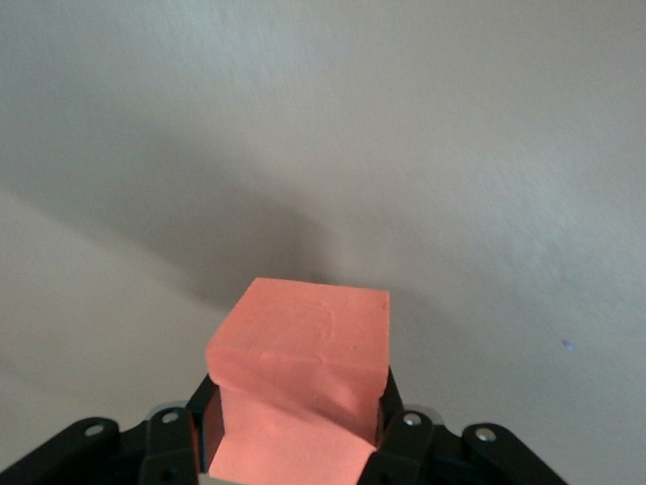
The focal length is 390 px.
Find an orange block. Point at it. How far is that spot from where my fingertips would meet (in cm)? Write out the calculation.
Where the fingertips would meet: pixel (301, 394), depth ≈ 16.4 cm
Orange block: pixel (297, 356), depth ≈ 12.8 cm
Ahead = object depth - fingertip depth = 12.8 - 16.4 = -3.6 cm
Right of the fingertips ≈ 0.1 cm
Down from the fingertips ≈ -2.7 cm
Straight-line distance = √(ahead² + right² + down²) = √((-3.6)² + 0.1² + (-2.7)²) = 4.5 cm
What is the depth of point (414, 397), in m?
0.26
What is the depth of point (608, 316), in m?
0.24
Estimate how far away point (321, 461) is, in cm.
13.9
